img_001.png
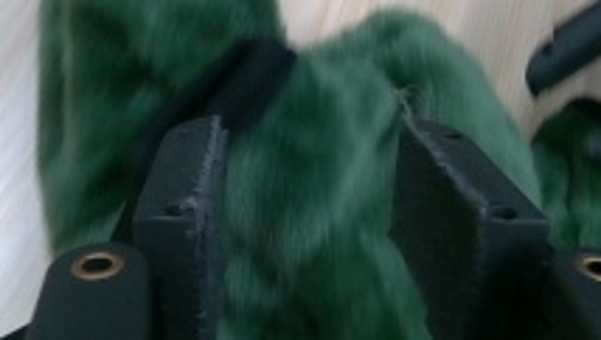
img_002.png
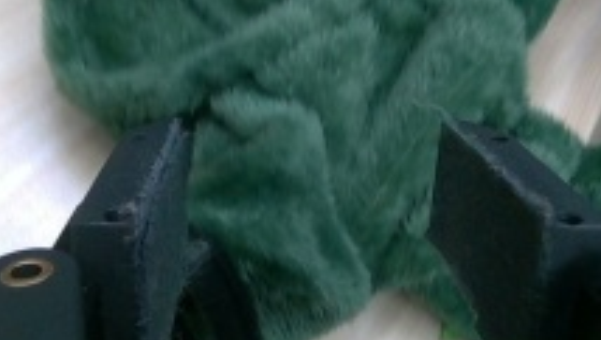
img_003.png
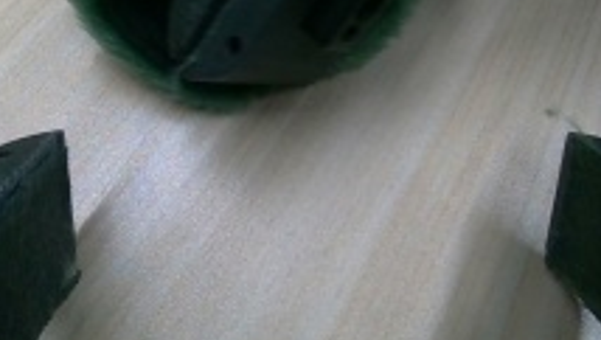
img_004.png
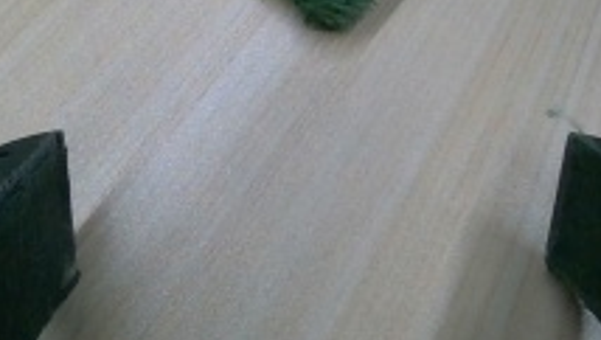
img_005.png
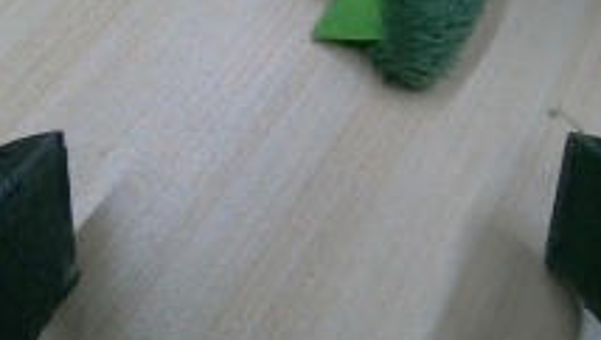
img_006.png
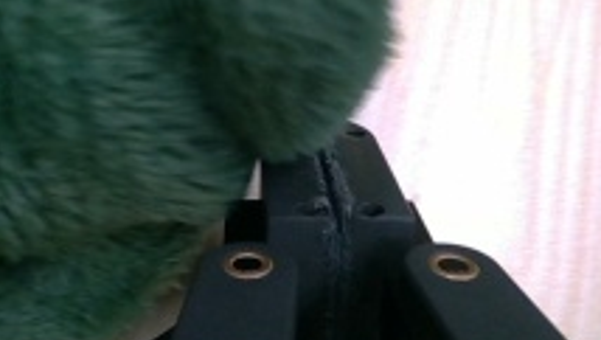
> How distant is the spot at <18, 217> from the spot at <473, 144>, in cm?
9.8 centimeters
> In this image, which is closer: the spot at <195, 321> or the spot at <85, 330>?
The spot at <195, 321>
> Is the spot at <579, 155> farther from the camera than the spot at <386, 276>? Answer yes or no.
Yes
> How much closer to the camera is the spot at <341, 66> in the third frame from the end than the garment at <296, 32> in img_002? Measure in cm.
4.4 centimeters
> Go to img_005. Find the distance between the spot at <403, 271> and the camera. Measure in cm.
10.4 centimeters
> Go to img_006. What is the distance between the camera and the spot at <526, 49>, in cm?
15.7 centimeters
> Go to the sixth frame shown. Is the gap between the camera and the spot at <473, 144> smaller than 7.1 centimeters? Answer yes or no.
No
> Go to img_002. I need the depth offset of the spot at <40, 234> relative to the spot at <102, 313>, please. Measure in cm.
9.6 centimeters
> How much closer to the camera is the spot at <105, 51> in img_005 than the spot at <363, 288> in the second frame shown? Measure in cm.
3.8 centimeters
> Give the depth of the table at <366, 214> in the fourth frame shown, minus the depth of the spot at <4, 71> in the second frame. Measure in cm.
-8.3 centimeters
